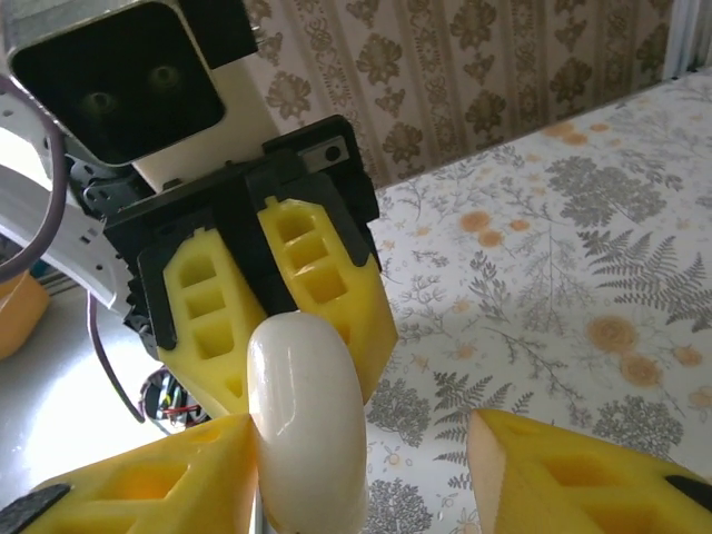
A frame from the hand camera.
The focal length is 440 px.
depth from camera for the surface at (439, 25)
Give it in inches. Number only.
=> 24.0
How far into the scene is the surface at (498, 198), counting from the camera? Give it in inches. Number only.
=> 22.4
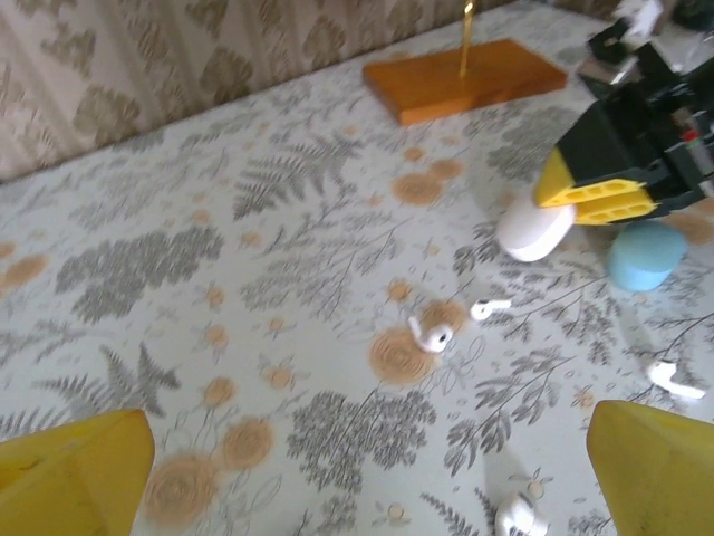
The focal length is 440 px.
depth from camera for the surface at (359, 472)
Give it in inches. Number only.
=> 9.2
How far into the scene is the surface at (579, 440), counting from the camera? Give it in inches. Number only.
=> 9.4
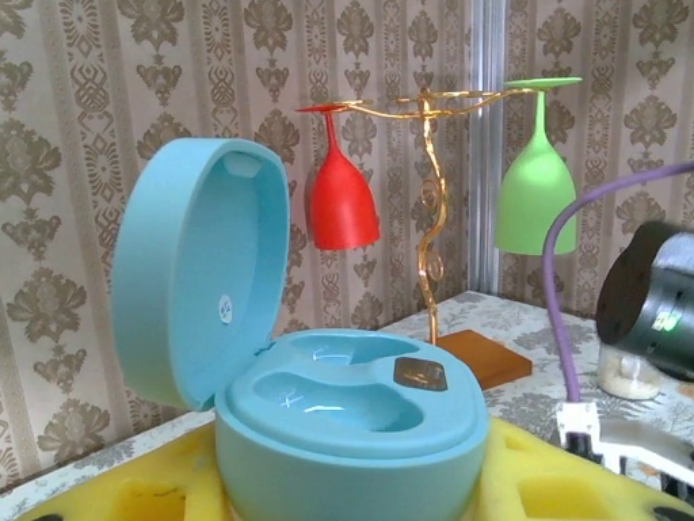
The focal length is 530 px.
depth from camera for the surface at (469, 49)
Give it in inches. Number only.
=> 34.8
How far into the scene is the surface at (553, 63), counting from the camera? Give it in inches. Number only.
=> 32.3
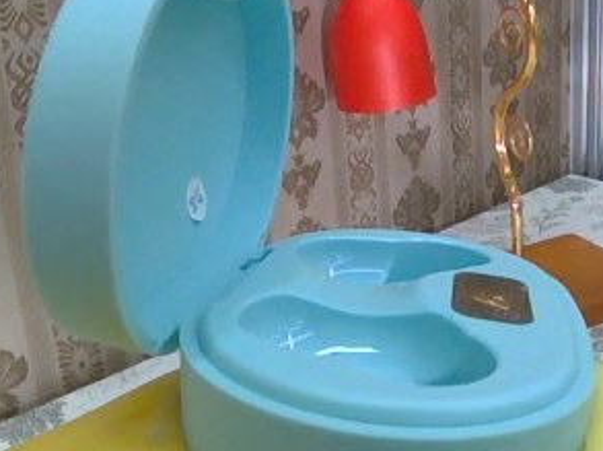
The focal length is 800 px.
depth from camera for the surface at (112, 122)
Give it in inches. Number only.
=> 2.7
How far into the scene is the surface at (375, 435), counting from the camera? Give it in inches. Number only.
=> 2.6
